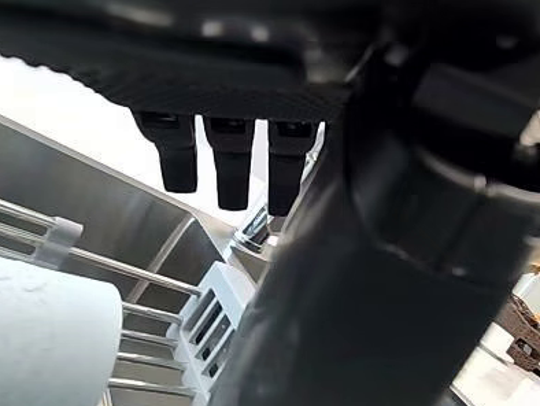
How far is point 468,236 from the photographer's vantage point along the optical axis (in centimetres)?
5.0

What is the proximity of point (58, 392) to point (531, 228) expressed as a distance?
0.19 metres

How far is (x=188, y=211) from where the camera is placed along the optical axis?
47.9 centimetres

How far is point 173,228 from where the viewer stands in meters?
0.47

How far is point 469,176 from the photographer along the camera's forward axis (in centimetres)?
4.8

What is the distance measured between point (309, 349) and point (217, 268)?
32.9cm

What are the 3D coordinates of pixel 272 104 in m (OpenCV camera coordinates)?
(0.000, -0.016, 0.070)

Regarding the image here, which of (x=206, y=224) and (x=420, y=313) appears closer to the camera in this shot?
(x=420, y=313)

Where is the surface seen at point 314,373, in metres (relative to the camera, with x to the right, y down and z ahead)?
(0.007, 0.026, 0.063)

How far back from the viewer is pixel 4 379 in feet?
0.54

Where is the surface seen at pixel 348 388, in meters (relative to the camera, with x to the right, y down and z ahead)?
(0.012, 0.029, 0.063)

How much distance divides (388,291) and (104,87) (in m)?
0.05

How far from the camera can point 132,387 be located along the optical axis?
0.28 m

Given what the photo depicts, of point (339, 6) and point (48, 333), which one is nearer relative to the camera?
point (339, 6)

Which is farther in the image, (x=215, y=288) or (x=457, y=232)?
(x=215, y=288)

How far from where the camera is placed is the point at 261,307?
69 millimetres

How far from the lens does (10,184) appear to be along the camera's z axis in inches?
14.68

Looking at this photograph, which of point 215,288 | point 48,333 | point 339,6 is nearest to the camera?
point 339,6

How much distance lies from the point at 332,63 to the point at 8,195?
15.52 inches

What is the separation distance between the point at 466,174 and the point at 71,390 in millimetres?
187

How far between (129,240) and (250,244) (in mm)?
134

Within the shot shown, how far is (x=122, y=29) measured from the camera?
0.170 ft

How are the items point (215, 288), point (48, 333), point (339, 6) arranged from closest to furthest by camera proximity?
1. point (339, 6)
2. point (48, 333)
3. point (215, 288)
